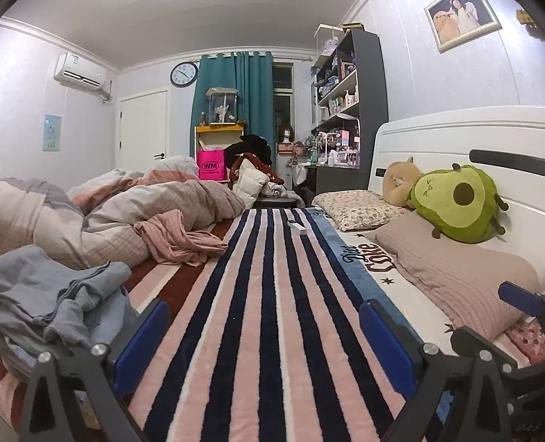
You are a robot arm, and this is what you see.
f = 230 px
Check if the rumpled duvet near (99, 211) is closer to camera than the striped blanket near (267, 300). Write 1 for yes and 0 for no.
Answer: 0
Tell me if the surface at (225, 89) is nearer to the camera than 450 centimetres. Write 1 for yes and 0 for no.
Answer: 1
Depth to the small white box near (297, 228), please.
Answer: roughly 1.000 metres
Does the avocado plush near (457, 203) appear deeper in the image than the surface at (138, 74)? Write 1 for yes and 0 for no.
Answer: 0
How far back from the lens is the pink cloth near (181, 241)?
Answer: roughly 0.648 metres
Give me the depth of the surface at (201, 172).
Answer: roughly 2.780 metres
